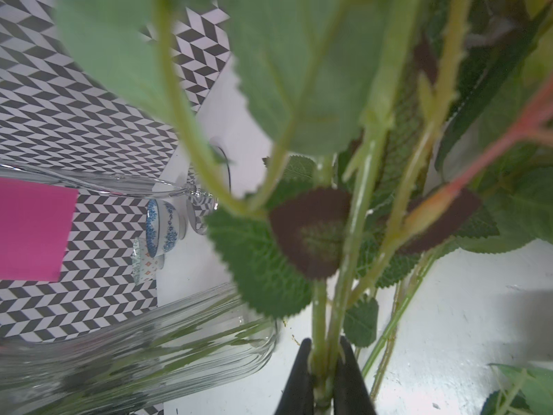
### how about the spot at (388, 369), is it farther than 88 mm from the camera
Yes

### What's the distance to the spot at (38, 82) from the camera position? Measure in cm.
39.8

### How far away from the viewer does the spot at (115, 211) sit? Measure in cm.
70.0

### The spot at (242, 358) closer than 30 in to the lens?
Yes

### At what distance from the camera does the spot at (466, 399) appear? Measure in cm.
12.3

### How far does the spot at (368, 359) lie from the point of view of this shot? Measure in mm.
163

